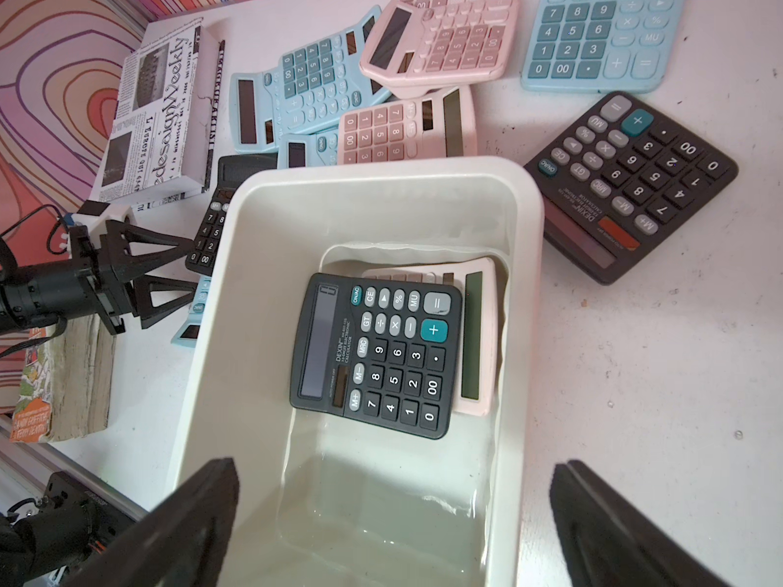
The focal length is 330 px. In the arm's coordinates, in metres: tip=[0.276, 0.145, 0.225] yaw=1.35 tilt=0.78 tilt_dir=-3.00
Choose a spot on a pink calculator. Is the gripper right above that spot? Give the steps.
Pink calculator: at (424, 127)
Going straight down, the gripper lands at: (480, 417)
Gap right in the image ≈ -0.040 m
Gap up in the image ≈ 0.265 m
Image right, in the arm's axes = (cos(yaw), sin(yaw)) = (cos(1.35), sin(1.35)) = (0.219, 0.976)
Image up, in the arm's axes = (-sin(yaw), cos(yaw)) = (-0.976, 0.219)
Move = gap right * image right + gap up * image up = -0.040 * (0.219, 0.976) + 0.265 * (-0.976, 0.219) = (-0.267, 0.019) m
New position = tip + move = (0.276, 0.145) + (-0.267, 0.019) = (0.009, 0.164) m
Distance to move = sqrt((-0.267)^2 + 0.019^2) = 0.268 m
Lined up (within 0.02 m)? 0.268 >= 0.02, so no
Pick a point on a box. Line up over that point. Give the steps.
Box: at (365, 504)
Going straight down, the gripper lands at: (480, 417)
Gap right in the image ≈ -0.111 m
Gap up in the image ≈ -0.078 m
Image right, in the arm's axes = (cos(yaw), sin(yaw)) = (cos(1.35), sin(1.35)) = (0.219, 0.976)
Image up, in the arm's axes = (-sin(yaw), cos(yaw)) = (-0.976, 0.219)
Move = gap right * image right + gap up * image up = -0.111 * (0.219, 0.976) + (-0.078) * (-0.976, 0.219) = (0.052, -0.125) m
New position = tip + move = (0.276, 0.145) + (0.052, -0.125) = (0.328, 0.020) m
Distance to move = sqrt(0.052^2 + (-0.125)^2) = 0.135 m
Lined up before moving (within 0.02 m)? 0.135 >= 0.02, so no
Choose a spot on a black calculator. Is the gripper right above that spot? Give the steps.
Black calculator: at (375, 351)
Going straight down, the gripper lands at: (480, 417)
Gap right in the image ≈ -0.083 m
Gap up in the image ≈ 0.051 m
Image right, in the arm's axes = (cos(yaw), sin(yaw)) = (cos(1.35), sin(1.35)) = (0.219, 0.976)
Image up, in the arm's axes = (-sin(yaw), cos(yaw)) = (-0.976, 0.219)
Move = gap right * image right + gap up * image up = -0.083 * (0.219, 0.976) + 0.051 * (-0.976, 0.219) = (-0.068, -0.070) m
New position = tip + move = (0.276, 0.145) + (-0.068, -0.070) = (0.208, 0.075) m
Distance to move = sqrt((-0.068)^2 + (-0.070)^2) = 0.098 m
Lined up (within 0.02 m)? 0.098 >= 0.02, so no
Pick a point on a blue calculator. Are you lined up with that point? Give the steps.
Blue calculator: at (600, 45)
Going straight down, the gripper lands at: (480, 417)
Gap right in the image ≈ 0.126 m
Gap up in the image ≈ 0.309 m
Image right, in the arm's axes = (cos(yaw), sin(yaw)) = (cos(1.35), sin(1.35)) = (0.219, 0.976)
Image up, in the arm's axes = (-sin(yaw), cos(yaw)) = (-0.976, 0.219)
Move = gap right * image right + gap up * image up = 0.126 * (0.219, 0.976) + 0.309 * (-0.976, 0.219) = (-0.274, 0.191) m
New position = tip + move = (0.276, 0.145) + (-0.274, 0.191) = (0.002, 0.336) m
Distance to move = sqrt((-0.274)^2 + 0.191^2) = 0.334 m
Lined up (within 0.02 m)? 0.334 >= 0.02, so no
